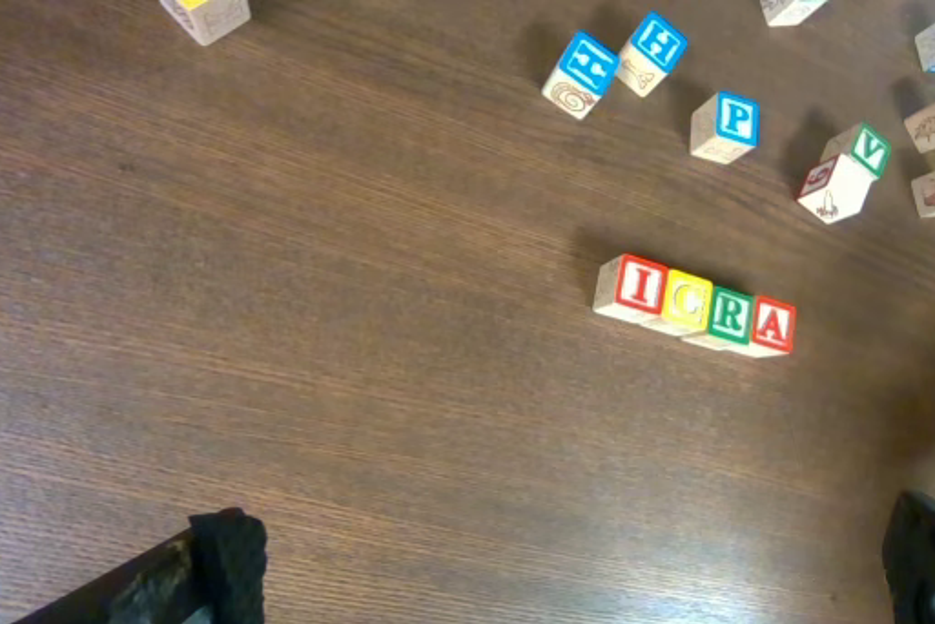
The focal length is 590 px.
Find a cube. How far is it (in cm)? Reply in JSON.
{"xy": [578, 83], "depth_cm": 33.4}
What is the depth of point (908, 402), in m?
0.429
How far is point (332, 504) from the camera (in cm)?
29.2
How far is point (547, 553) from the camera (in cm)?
32.5
